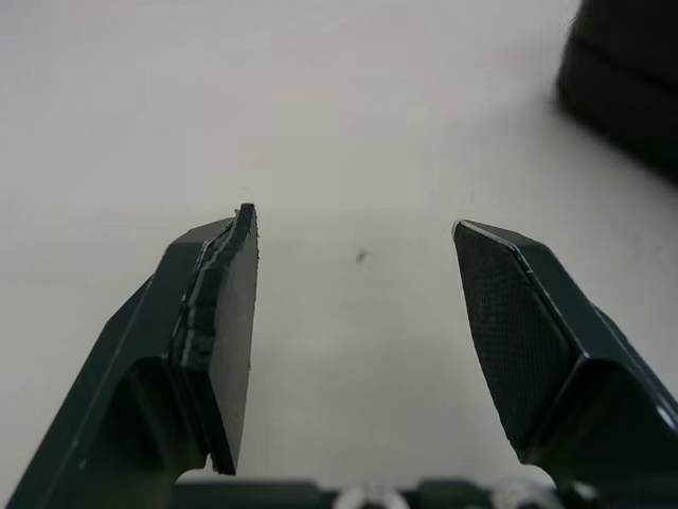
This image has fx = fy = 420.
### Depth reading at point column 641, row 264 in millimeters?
Estimated at 113 mm.

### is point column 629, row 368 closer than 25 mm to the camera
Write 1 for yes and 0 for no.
0

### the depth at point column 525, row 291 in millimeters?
Looks like 66 mm.

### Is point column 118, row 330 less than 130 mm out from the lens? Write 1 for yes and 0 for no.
1

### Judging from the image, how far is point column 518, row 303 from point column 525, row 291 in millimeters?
Close to 3 mm.

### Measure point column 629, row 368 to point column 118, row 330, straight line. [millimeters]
Just about 70 mm.

